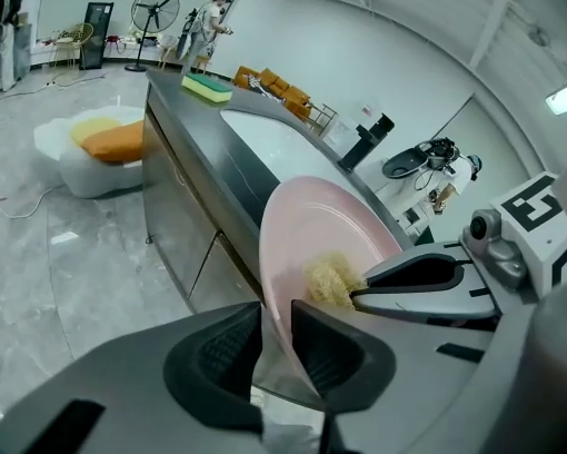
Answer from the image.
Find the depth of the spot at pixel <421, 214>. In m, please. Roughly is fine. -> 1.82
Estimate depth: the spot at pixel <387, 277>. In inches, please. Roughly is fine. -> 5
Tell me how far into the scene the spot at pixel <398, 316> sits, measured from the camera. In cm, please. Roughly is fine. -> 9
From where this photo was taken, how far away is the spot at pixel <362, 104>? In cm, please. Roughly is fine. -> 219
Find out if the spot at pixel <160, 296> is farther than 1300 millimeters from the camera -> no
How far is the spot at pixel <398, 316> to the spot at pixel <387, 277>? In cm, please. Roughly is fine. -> 4
